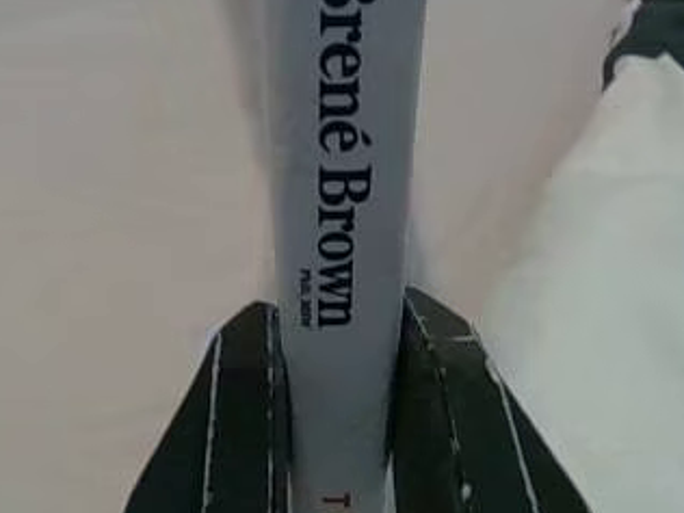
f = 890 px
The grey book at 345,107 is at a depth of 7.4 centimetres.
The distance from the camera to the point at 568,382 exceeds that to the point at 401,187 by 20.5 centimetres.
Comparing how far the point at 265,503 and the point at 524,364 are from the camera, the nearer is the point at 265,503.
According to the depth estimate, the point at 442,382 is 8.5 centimetres from the camera.
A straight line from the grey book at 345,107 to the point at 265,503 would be 3.3 centimetres long.
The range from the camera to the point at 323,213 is 7.9 centimetres.
